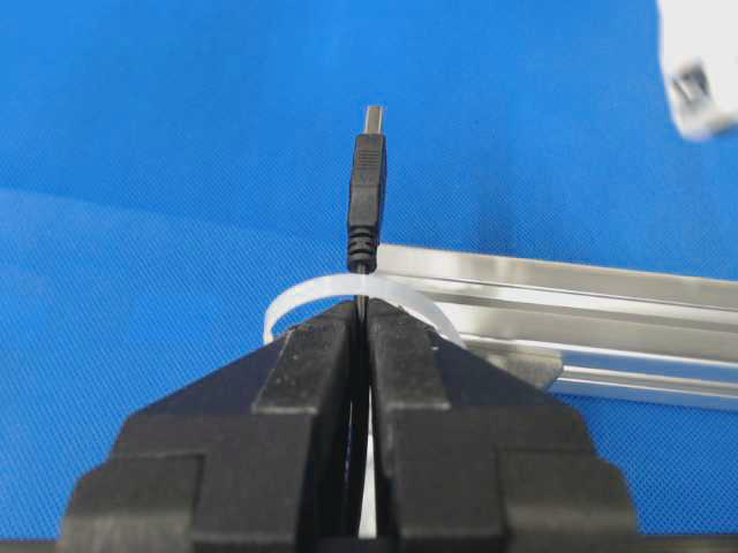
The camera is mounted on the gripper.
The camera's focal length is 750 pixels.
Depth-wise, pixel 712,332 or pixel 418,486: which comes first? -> Pixel 418,486
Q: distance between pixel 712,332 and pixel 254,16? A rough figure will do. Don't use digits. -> Two hundred thirteen millimetres
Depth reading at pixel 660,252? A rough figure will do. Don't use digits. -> Two hundred fifty-three millimetres
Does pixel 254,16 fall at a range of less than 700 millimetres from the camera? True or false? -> True
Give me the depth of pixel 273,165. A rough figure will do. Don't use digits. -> Two hundred sixty-four millimetres
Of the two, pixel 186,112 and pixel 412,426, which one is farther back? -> Pixel 186,112
